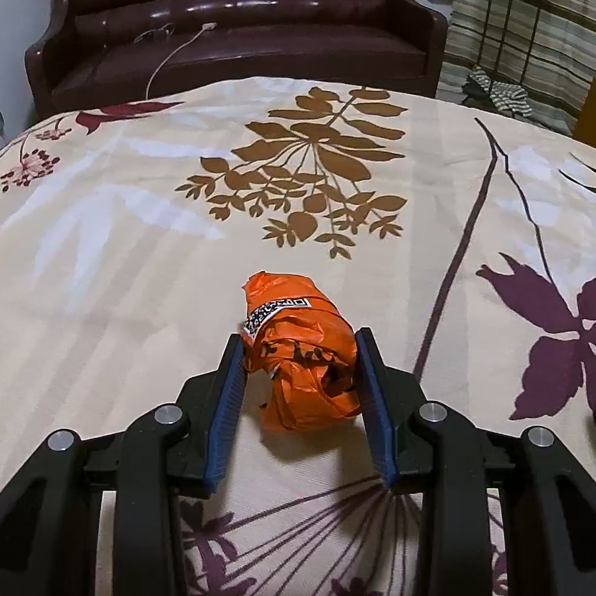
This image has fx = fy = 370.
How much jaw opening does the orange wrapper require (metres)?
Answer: 0.032 m.
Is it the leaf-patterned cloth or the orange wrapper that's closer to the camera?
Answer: The orange wrapper.
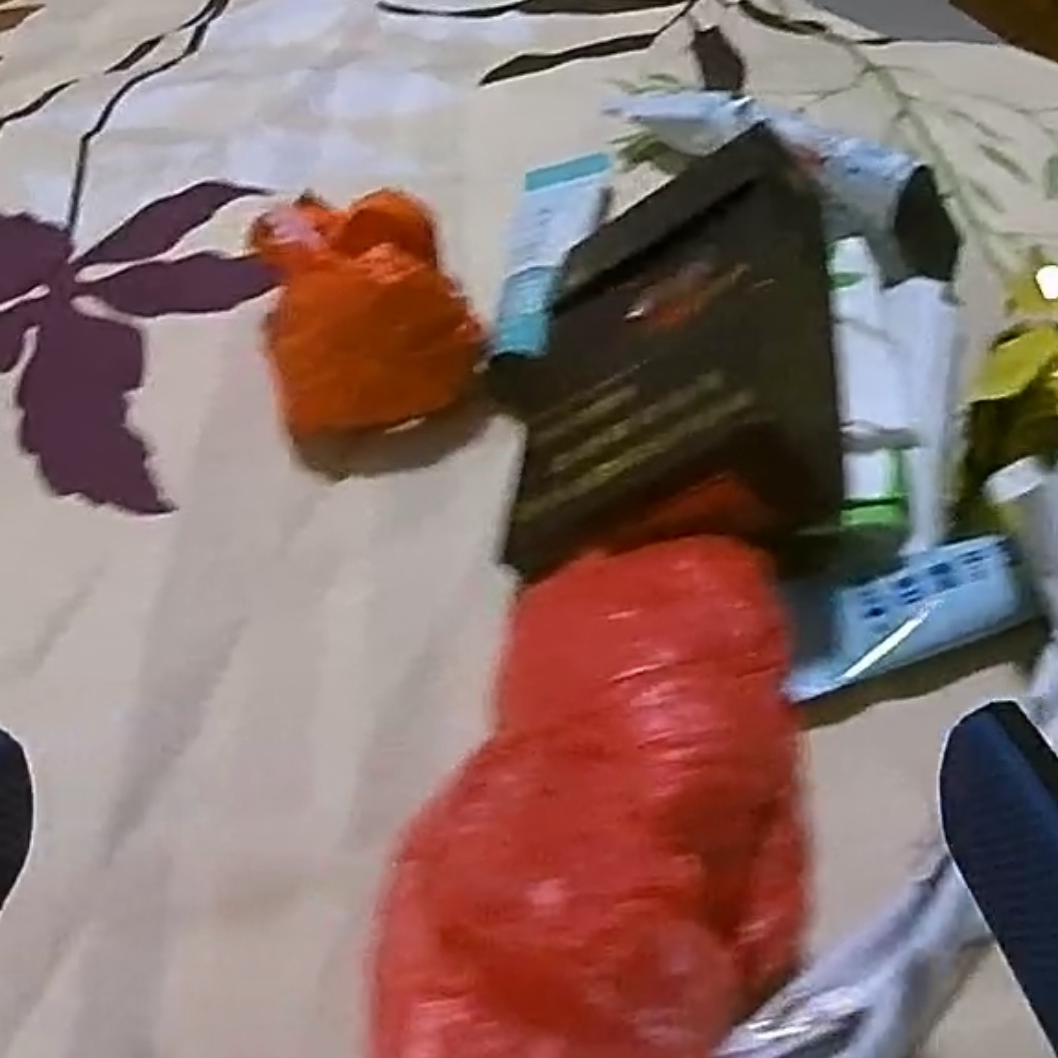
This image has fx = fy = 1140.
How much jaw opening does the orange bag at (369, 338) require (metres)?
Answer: 0.037 m.
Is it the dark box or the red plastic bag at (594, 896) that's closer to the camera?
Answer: The red plastic bag.
